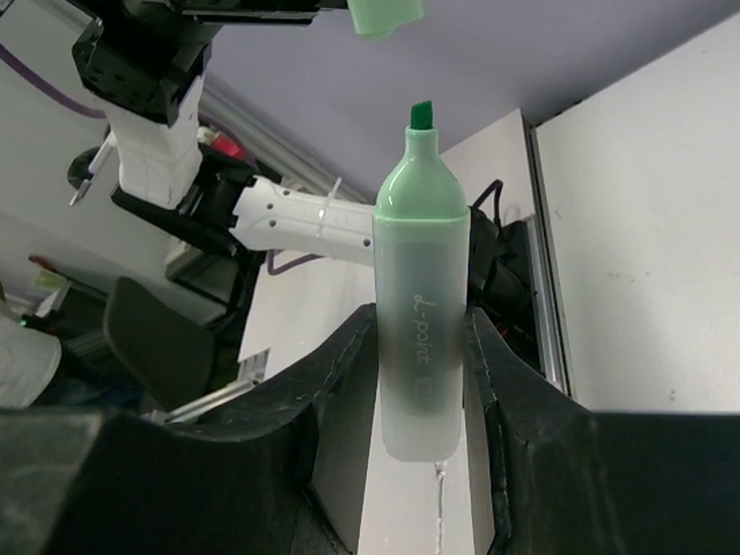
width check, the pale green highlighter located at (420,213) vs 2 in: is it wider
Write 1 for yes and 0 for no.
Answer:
0
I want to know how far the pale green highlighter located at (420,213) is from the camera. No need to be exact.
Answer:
Somewhere near 5 in.
